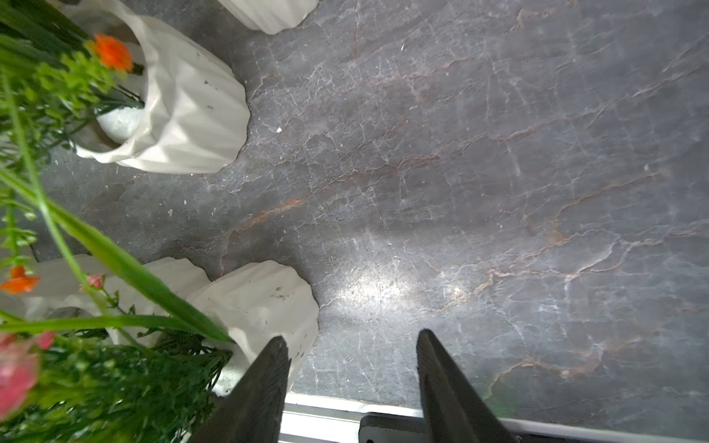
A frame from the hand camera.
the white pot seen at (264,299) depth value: 16.1 cm
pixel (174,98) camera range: 14.3 cm
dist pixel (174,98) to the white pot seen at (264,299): 12.4 cm
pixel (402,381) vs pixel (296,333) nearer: Pixel (296,333)
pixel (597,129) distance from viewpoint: 15.9 cm
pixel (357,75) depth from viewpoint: 18.7 cm
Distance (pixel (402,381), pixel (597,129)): 22.1 cm
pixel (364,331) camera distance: 20.6 cm
